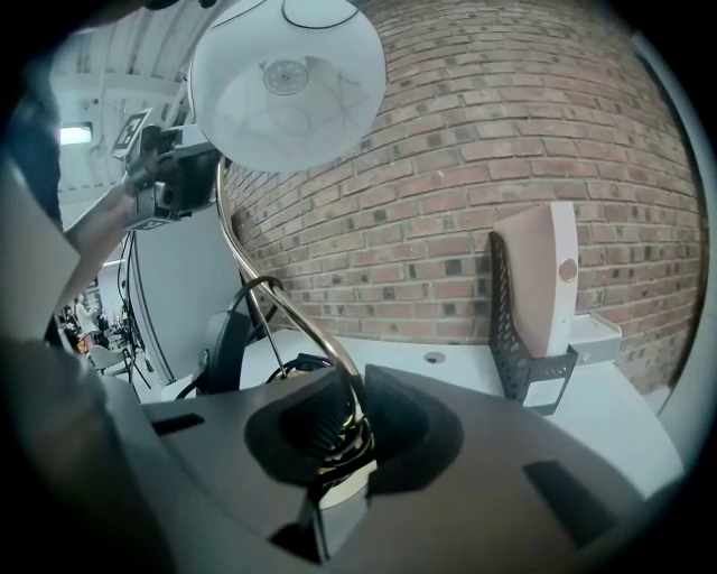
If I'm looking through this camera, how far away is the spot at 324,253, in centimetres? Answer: The camera is 59.8 cm from the spot at 324,253.
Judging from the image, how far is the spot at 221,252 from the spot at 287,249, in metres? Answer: Close to 0.396 m.
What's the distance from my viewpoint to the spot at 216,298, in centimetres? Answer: Maybe 68.9 cm.
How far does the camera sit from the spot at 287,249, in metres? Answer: Approximately 0.683 m.
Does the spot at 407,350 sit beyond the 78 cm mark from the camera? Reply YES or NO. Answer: NO
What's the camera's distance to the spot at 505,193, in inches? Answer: It's roughly 12.1 in from the lens.
